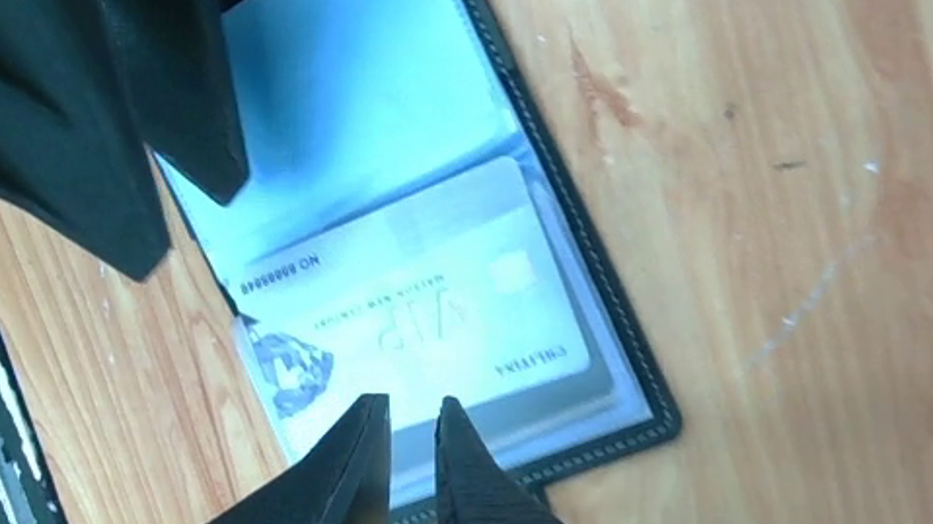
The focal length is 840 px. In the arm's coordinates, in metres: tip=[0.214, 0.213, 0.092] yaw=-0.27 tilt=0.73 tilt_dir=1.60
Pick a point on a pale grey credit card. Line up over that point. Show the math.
Pale grey credit card: at (415, 304)
Where the gripper would land: (480, 342)
Offset right in the image ≈ -0.017 m
Offset up in the image ≈ 0.008 m
Image right, in the arm's axes = (cos(yaw), sin(yaw)) = (cos(-0.27), sin(-0.27)) = (0.964, -0.267)
Image up, in the arm's axes = (-sin(yaw), cos(yaw)) = (0.267, 0.964)
Move = offset right × image right + offset up × image up = -0.017 × (0.964, -0.267) + 0.008 × (0.267, 0.964) = (-0.014, 0.012) m
Target = tip + move = (0.214, 0.213) + (-0.014, 0.012) = (0.200, 0.225) m
Length of the move = √((-0.014)² + 0.012²) = 0.018 m
Already lined up (within 0.02 m)? 0.018 < 0.02, so yes
